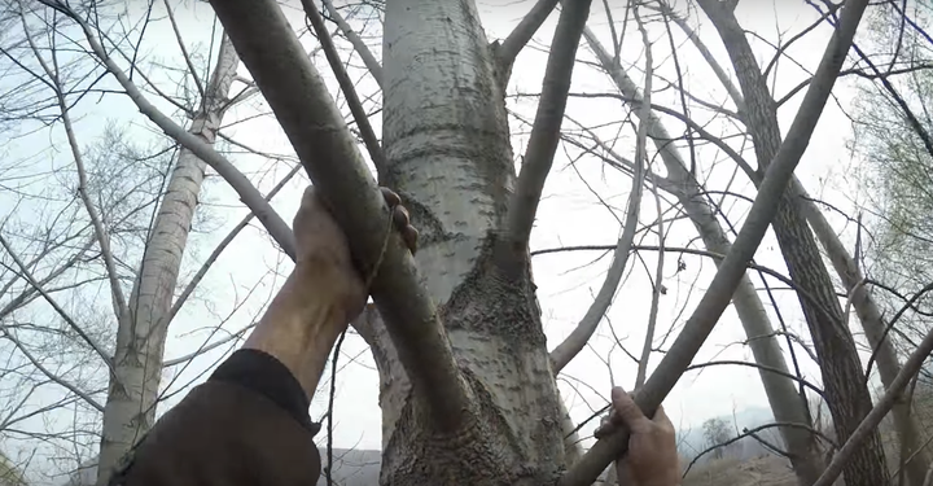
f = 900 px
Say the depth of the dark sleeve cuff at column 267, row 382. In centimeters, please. 79.8 cm
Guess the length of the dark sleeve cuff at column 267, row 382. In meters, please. 0.100 m
